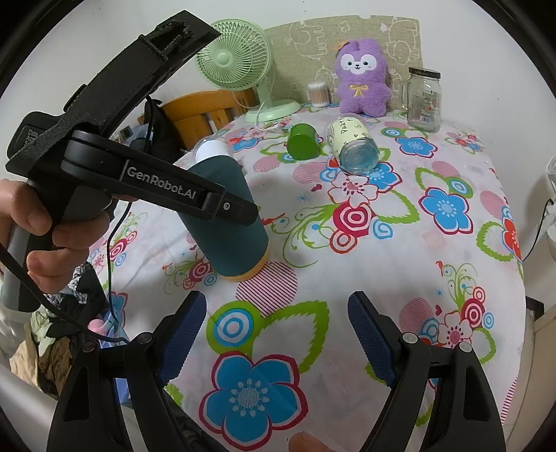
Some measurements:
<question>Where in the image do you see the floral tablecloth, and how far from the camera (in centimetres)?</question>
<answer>(382, 278), 17.2 cm</answer>
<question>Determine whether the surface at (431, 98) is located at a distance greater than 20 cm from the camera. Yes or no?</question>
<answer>Yes</answer>
